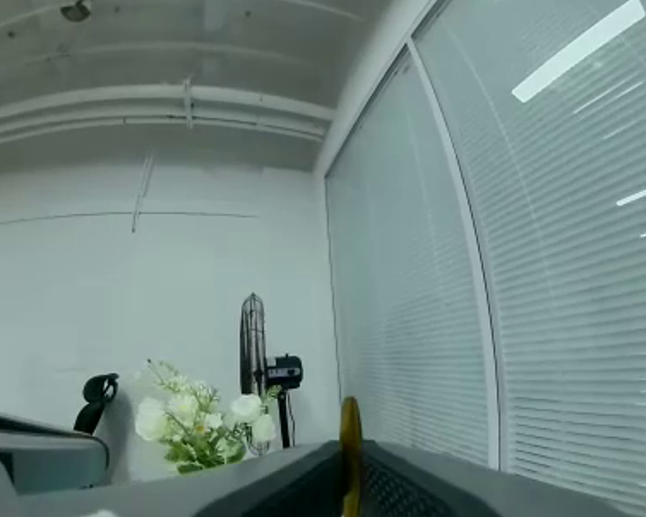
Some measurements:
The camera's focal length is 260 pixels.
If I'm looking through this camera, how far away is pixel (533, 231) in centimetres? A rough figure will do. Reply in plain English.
That's 49 cm.
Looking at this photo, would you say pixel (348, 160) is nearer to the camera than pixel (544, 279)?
no
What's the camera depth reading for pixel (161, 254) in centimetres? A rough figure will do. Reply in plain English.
The camera is 171 cm from pixel (161, 254).
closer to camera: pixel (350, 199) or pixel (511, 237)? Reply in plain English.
Pixel (511, 237) is in front.
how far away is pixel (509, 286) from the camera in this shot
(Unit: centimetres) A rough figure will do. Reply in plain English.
53 cm or so.
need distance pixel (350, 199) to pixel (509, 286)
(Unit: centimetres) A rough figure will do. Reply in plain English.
Just about 110 cm.
